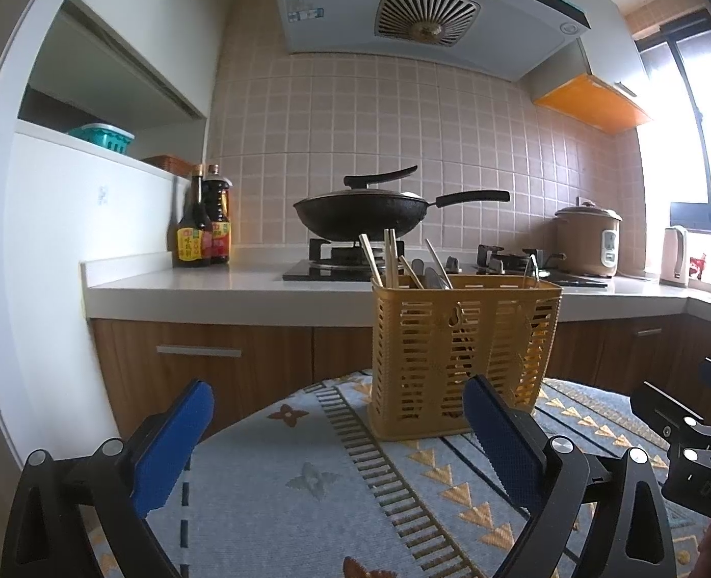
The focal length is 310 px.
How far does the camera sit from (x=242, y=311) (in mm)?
404

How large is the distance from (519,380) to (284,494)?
23.6cm

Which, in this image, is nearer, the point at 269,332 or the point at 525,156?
the point at 269,332

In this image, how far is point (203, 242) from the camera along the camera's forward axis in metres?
0.71

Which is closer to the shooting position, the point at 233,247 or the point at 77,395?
the point at 77,395

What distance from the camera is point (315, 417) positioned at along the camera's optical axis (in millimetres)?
303

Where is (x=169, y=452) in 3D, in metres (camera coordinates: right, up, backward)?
(-0.054, -0.048, -0.071)

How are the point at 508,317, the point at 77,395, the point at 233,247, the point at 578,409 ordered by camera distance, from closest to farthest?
1. the point at 508,317
2. the point at 578,409
3. the point at 77,395
4. the point at 233,247

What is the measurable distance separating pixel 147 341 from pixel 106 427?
8.53 inches

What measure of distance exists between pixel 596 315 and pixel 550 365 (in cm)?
13.4

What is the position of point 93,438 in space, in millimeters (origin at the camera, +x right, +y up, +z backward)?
(-447, -257, -352)

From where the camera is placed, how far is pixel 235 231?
95.0cm

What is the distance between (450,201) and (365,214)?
20.7 cm

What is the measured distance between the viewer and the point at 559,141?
3.289 feet

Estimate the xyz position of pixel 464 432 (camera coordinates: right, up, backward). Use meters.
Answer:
(0.108, -0.139, -0.272)

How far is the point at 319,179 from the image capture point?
3.126 feet

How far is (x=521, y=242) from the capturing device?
3.445 ft

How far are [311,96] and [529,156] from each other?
0.84 meters

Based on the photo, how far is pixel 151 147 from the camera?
0.84 metres

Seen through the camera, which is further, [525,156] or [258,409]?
[525,156]

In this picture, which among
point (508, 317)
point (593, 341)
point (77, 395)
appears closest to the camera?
point (508, 317)

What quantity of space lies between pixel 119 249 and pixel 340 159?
2.326 feet

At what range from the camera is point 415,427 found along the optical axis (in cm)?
26.8
